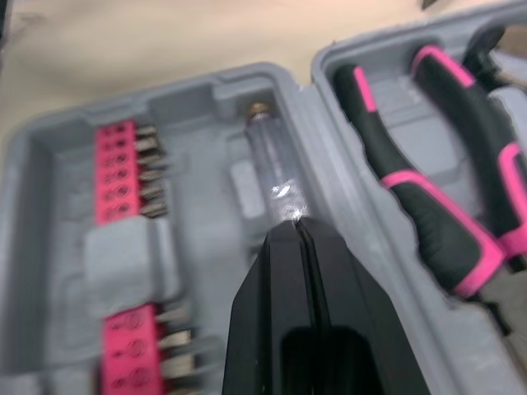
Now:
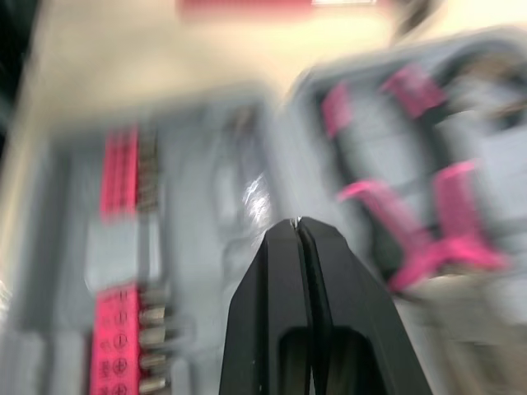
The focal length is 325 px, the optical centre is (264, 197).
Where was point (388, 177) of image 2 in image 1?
[427, 165]
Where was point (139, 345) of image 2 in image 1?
[161, 381]
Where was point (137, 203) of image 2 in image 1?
[141, 209]
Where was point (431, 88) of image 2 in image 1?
[463, 65]
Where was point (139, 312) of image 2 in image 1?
[157, 340]
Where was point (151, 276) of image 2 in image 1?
[167, 296]
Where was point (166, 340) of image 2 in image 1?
[193, 372]
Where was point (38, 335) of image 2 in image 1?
[31, 376]
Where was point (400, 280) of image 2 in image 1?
[463, 283]
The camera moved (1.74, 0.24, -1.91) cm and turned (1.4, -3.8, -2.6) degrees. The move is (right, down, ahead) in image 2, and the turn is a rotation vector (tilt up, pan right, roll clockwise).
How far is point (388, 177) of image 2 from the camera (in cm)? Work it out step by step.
Match in image 1: (427, 165)
Lens distortion: small
Corrected for the turn = (427, 165) rotated by (-1.4, 3.8, 2.6) degrees = (456, 180)
Shift in x = 456 - 388 = 68 px
Pixels from centre = 456 - 264 = 192 px
Depth = (focal length * move right - pixels from centre * move ahead) / shift = (325 * 1.74 - 192 * (-1.91)) / 68 = (565.5 - (-366.72)) / 68 = 932.22 / 68 = 13.7 cm
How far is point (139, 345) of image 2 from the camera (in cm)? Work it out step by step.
Match in image 1: (161, 381)
Lens distortion: small
Corrected for the turn = (161, 381) rotated by (-1.4, 3.8, 2.6) degrees = (175, 384)
Shift in y = 384 - 345 = 39 px
Pixels from centre = 384 - 197 = 187 px
Depth = (focal length * move down - pixels from centre * move ahead) / shift = (325 * 0.24 - 187 * (-1.91)) / 39 = (78 - (-357.17)) / 39 = 435.17 / 39 = 11.2 cm
